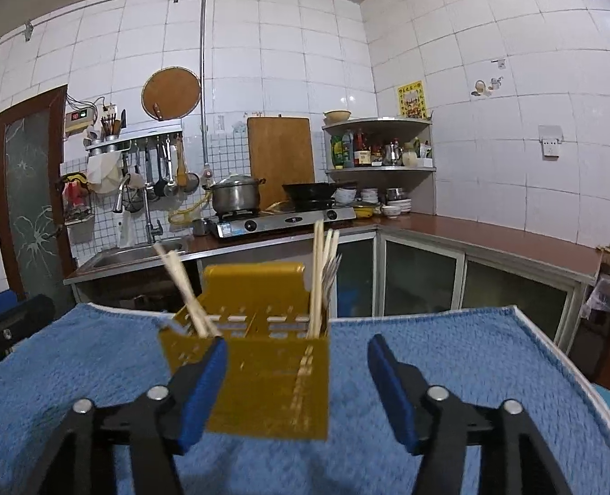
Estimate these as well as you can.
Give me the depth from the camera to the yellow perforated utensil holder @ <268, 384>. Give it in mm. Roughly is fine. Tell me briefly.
Around 215 mm.

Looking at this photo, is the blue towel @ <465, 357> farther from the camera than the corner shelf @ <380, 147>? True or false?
False.

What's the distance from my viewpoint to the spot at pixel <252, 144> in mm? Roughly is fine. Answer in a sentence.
The depth is 1620 mm.

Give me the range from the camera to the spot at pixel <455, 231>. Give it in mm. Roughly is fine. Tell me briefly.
About 1162 mm.

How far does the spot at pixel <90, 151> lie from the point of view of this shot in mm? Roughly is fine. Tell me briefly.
1137 mm from the camera.

